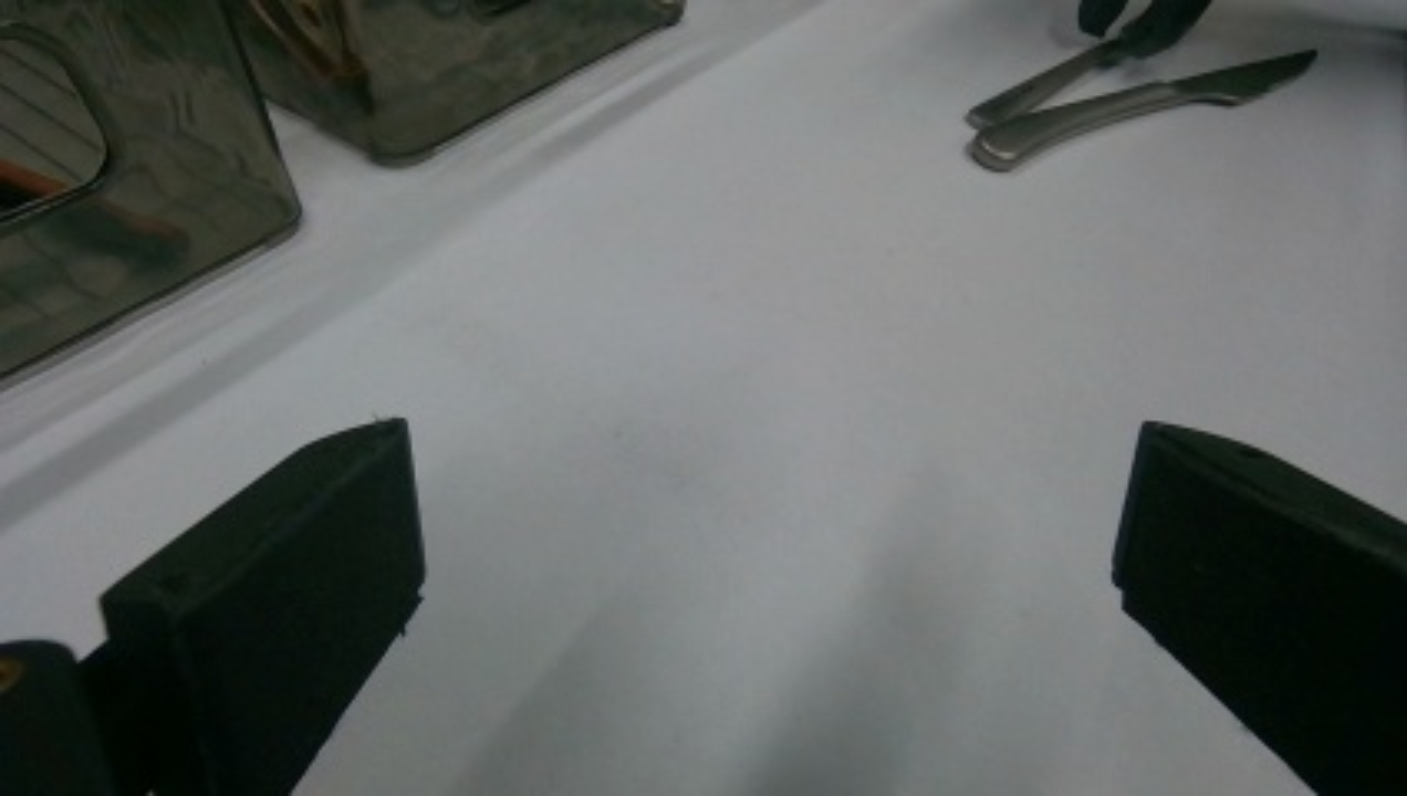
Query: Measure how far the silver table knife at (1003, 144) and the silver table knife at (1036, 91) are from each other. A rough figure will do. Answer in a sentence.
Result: The distance is about 53mm.
